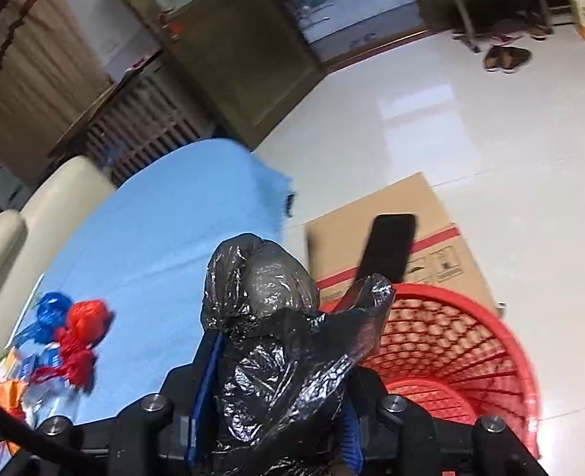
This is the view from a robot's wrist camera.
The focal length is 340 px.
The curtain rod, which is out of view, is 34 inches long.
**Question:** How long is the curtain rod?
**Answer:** The curtain rod is 34 inches long.

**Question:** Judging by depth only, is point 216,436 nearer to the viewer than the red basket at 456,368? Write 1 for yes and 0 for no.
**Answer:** 1

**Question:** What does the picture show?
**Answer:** A gripper is at a crumpled black plastic bag above a red basket, beside a blue-covered surface.

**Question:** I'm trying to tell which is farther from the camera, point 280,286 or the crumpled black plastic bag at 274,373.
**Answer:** Point 280,286.

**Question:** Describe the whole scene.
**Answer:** A black plastic bag is at the gripper in the foreground, with a red mesh basket next to it and a cardboard box carrying a dark, flat object behind. To the left is a blue surface with some colorful wrapped items at its edge. The floor is pale and shiny, and a pair of footwear lies in the far background.

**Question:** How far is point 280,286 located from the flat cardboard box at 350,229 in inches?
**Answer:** 17.3 in.

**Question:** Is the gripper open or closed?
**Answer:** It looks partly open, with the black plastic bag between its jaws.

